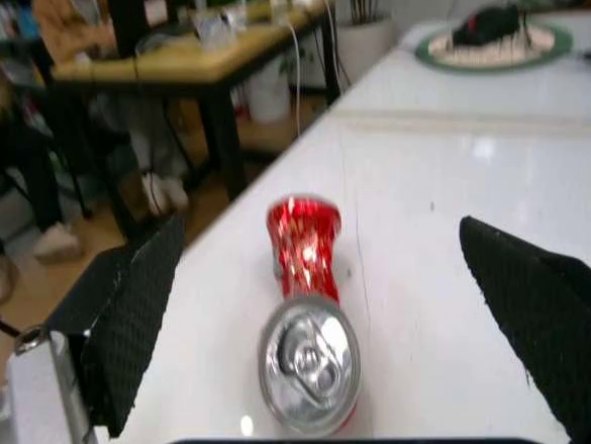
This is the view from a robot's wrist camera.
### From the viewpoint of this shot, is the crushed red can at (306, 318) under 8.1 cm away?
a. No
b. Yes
a. No

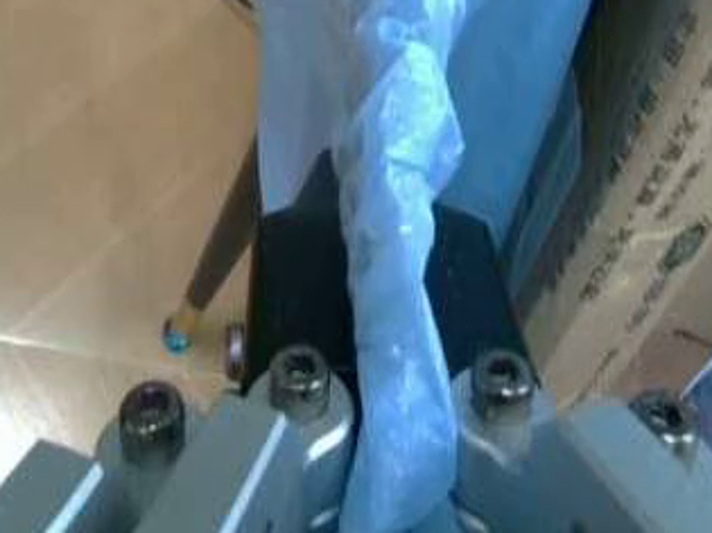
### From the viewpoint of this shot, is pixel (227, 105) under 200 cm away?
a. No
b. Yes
b. Yes

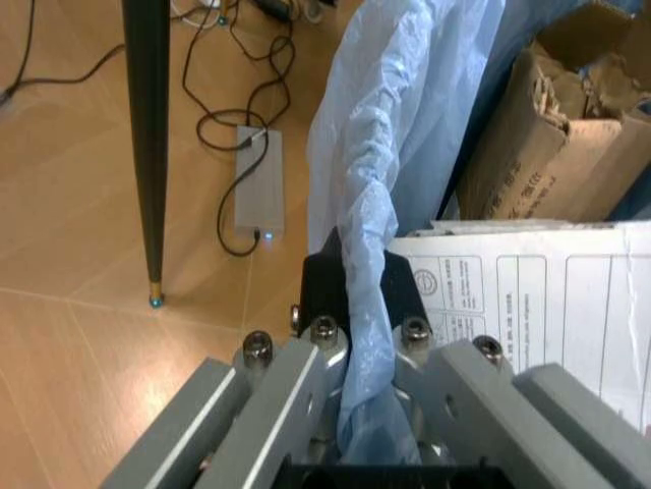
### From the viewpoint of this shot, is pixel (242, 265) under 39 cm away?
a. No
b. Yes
a. No

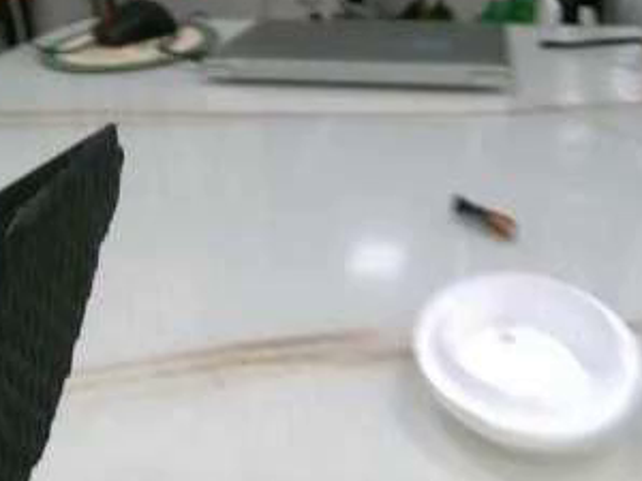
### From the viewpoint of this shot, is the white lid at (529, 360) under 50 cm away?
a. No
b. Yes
b. Yes

